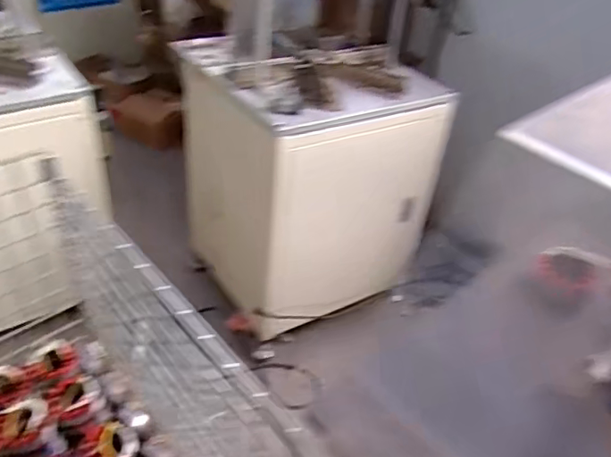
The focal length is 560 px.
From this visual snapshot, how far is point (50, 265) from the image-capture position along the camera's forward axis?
39.05 inches

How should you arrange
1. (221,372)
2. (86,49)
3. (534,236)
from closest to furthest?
(221,372)
(534,236)
(86,49)

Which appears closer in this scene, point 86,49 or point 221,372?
point 221,372

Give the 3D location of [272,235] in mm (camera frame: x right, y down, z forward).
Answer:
(-78, 16, 1322)

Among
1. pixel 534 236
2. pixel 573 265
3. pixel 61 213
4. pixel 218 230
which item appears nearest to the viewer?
pixel 573 265

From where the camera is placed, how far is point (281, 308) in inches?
56.87

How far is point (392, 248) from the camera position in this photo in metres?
1.63

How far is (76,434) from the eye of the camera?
1.00m

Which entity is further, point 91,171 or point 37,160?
point 91,171

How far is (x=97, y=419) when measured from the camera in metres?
1.02

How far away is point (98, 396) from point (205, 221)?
743 millimetres

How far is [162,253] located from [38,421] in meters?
0.91

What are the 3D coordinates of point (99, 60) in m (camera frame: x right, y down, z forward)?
(-0.925, -0.756, 2.496)

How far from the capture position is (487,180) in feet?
5.18

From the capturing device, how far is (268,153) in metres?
1.23

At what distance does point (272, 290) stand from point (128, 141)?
140.4 cm

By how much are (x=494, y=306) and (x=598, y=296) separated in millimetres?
779

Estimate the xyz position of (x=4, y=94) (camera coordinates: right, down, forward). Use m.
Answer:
(-0.639, -0.285, 1.178)

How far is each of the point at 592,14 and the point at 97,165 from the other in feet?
4.70

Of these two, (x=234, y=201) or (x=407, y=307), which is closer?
(x=234, y=201)

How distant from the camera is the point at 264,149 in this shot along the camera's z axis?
1236 mm

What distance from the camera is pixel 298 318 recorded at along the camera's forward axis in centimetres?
153.3

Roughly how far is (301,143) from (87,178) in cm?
53.9
